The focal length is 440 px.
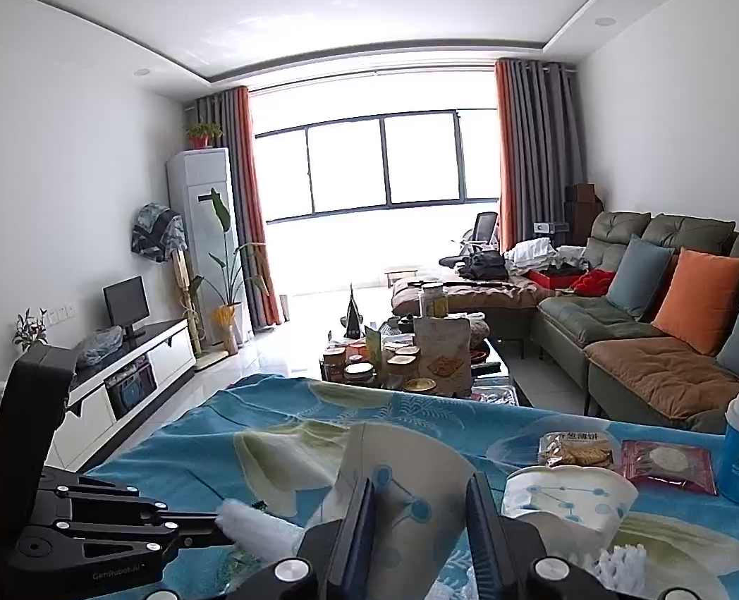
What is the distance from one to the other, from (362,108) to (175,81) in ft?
7.015

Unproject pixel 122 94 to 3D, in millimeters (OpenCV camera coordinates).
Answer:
(-1910, -1672, 2680)

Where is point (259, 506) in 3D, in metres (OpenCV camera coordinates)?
(-0.087, 0.151, 0.293)

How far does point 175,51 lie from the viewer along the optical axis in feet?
8.463

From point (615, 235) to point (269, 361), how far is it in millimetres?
2509

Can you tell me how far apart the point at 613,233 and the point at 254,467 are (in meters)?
2.734

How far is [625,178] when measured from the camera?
2.691 metres

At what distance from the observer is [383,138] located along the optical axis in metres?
4.869

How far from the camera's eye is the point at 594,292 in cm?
218.2

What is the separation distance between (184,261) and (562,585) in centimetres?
346.5

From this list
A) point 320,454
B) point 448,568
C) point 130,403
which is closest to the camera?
point 448,568

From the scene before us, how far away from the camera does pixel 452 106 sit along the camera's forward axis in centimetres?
460.0

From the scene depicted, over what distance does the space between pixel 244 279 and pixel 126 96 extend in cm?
193.7

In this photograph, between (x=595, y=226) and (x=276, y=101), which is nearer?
(x=595, y=226)

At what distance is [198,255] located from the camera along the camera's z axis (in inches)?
131.47

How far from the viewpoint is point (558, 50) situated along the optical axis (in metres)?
2.990

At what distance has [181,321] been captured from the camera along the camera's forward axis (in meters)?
2.923

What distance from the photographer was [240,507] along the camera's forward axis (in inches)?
8.11

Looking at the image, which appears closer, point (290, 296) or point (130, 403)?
point (130, 403)

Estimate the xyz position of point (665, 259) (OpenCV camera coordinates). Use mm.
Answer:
(1346, -253, 1672)

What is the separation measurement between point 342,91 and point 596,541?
4.486 meters

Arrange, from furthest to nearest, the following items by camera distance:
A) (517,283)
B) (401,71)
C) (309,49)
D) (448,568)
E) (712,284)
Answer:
(401,71)
(309,49)
(517,283)
(712,284)
(448,568)

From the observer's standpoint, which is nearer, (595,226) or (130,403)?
(130,403)
